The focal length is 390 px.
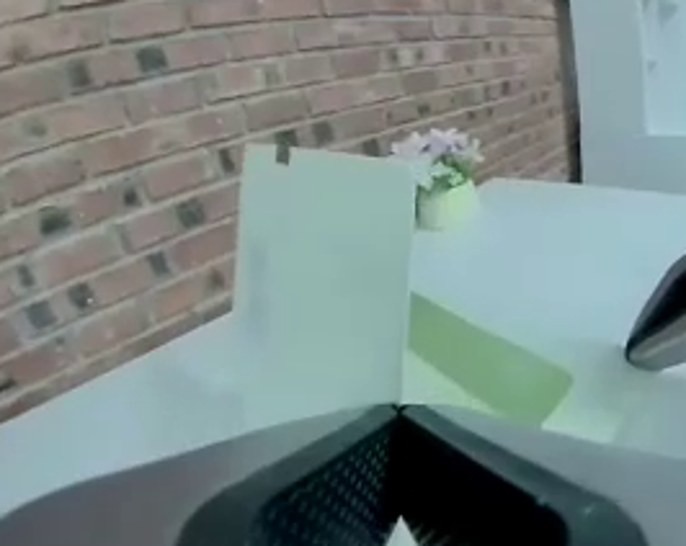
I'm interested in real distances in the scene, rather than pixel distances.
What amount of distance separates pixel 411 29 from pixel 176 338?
29.92 inches

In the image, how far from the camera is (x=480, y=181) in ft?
3.226

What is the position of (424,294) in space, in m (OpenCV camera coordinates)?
(0.115, 0.033, 0.551)

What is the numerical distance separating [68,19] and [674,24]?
1597mm

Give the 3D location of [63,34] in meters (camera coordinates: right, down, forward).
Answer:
(-0.385, -0.298, 0.412)

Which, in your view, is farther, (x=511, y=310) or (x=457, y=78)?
(x=457, y=78)

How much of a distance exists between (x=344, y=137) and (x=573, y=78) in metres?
1.060

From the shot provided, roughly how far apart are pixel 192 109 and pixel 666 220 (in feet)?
2.676

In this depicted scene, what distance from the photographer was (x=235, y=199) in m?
0.622

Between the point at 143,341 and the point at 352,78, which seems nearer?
the point at 143,341

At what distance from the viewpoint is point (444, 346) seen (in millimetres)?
433

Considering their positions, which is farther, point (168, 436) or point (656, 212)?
point (656, 212)

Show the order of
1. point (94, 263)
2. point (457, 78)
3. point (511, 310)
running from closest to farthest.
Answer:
point (511, 310)
point (94, 263)
point (457, 78)

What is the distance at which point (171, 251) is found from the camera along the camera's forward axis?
1.913 feet

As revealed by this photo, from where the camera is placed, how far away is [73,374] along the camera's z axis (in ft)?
1.764

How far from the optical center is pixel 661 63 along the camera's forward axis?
3.046ft

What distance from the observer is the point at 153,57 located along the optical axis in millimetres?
488

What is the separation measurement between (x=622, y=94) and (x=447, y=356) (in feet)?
3.942

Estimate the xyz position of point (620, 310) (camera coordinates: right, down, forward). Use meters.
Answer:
(0.332, 0.055, 0.404)

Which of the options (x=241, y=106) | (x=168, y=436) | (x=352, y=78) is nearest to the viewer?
(x=168, y=436)

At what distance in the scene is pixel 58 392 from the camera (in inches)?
20.77

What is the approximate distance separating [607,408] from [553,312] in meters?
0.160

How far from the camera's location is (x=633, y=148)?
105.4 cm
